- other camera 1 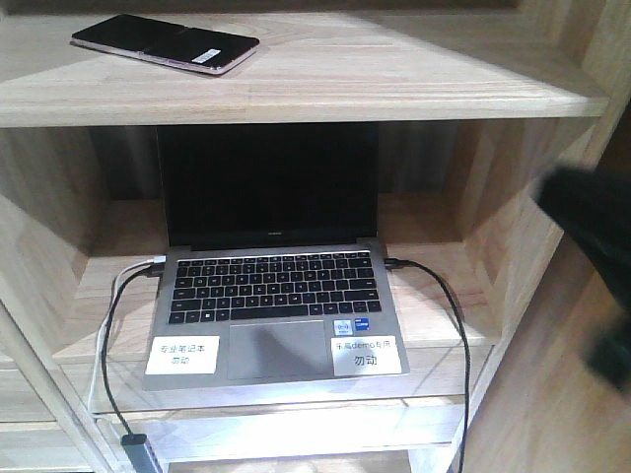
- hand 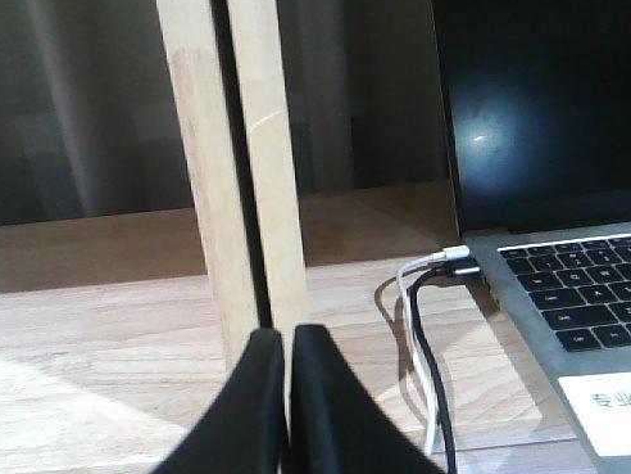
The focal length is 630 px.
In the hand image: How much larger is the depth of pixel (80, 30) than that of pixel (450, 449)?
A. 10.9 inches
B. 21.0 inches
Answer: A. 10.9 inches
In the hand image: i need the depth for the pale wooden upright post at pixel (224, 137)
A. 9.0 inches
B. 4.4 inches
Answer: A. 9.0 inches
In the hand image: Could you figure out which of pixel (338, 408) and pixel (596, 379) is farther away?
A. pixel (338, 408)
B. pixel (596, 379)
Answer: B. pixel (596, 379)
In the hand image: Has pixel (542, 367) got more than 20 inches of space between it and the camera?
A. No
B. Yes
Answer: A. No
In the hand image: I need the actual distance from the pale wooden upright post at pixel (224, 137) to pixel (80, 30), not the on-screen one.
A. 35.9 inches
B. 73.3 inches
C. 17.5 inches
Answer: C. 17.5 inches
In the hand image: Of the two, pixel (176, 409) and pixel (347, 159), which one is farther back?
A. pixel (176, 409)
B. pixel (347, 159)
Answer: B. pixel (347, 159)
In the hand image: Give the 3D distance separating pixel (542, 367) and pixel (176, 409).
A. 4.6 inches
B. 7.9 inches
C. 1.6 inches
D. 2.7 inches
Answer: B. 7.9 inches
